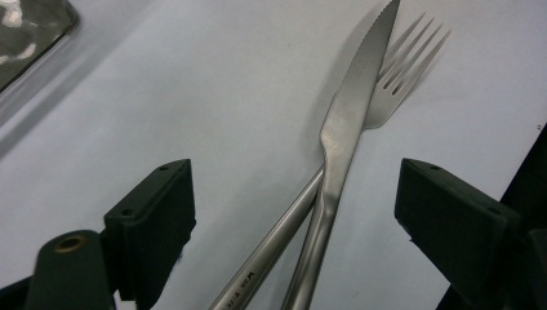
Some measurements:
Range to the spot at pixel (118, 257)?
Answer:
Close to 62mm.
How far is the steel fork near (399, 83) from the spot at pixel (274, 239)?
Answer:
Looks like 113mm.
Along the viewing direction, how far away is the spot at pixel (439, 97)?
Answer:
Depth: 162mm.
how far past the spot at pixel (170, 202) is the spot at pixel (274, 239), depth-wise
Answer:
The spot at pixel (274, 239) is 61mm farther back.
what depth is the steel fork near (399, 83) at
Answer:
Estimated at 162mm.
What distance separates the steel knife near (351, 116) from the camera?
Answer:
It's roughly 146mm from the lens.
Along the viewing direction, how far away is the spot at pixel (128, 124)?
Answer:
Approximately 149mm.
